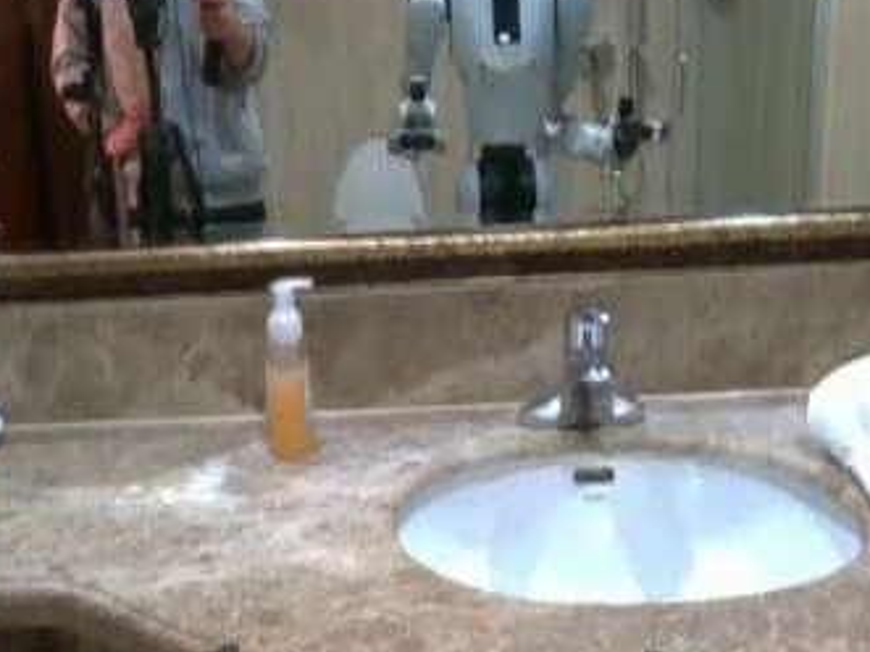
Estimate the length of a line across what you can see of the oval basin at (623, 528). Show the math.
Real size: about 35.8 cm
Edge pixels: (398, 538), (849, 520)
Size in the image = sqrt((849 - 398)^2 + (538 - 520)^2) = 451 px
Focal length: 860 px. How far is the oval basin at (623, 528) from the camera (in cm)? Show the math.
Distance from the camera = focal length * real size / size in the image = 860 * 35.8 / 451 = 68.3 cm
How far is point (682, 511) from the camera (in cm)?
70.2
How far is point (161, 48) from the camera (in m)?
1.619
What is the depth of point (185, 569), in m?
0.642
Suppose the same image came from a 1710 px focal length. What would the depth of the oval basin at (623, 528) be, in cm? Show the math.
Distance from the camera = focal length * real size / size in the image = 1710 * 35.8 / 451 = 135.7 cm
